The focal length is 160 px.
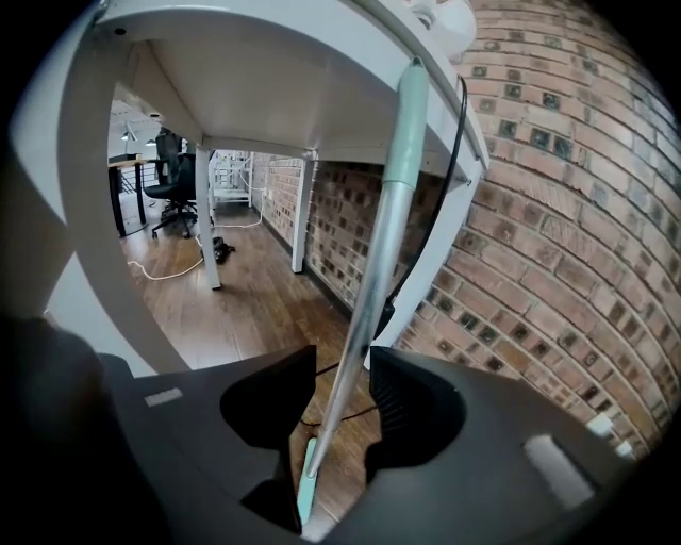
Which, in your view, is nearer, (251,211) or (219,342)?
(219,342)

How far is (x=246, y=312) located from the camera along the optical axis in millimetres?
680

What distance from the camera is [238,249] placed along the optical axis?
3.763ft

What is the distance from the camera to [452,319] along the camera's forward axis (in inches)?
15.68

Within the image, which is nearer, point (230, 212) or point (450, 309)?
point (450, 309)

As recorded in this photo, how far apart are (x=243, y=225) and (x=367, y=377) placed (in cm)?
183.6

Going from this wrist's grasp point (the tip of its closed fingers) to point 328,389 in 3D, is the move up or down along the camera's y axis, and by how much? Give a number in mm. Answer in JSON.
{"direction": "down", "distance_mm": 369}

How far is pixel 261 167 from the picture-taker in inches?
65.98

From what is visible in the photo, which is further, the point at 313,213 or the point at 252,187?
the point at 252,187

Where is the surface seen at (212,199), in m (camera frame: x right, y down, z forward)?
(-1.902, -1.000, 1.859)

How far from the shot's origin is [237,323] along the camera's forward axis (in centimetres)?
61.8

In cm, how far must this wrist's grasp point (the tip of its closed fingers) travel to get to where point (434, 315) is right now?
45.1

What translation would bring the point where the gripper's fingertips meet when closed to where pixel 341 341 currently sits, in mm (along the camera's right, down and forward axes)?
(-1, 271, 569)

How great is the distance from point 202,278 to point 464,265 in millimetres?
1224

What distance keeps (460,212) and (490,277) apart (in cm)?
18.7

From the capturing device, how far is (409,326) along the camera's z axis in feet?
1.695

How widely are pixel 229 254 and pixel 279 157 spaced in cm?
92.8

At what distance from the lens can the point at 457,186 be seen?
0.262m

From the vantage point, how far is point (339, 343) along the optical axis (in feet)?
2.178

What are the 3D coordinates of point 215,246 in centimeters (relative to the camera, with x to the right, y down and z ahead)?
(-88.9, -15.2, 94.7)

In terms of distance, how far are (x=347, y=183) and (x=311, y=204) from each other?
0.315 m

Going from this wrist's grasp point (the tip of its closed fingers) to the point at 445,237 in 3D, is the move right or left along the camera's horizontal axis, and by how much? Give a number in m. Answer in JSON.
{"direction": "right", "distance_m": 0.227}

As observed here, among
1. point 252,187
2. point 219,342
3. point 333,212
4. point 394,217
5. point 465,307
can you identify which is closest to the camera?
point 394,217

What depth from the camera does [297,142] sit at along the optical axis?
1.804ft

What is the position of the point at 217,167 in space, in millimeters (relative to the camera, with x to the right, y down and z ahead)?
(-1849, -1485, 1785)

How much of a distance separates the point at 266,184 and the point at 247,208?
3.204ft

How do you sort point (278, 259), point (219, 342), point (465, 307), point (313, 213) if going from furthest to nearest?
point (278, 259) > point (313, 213) > point (219, 342) > point (465, 307)
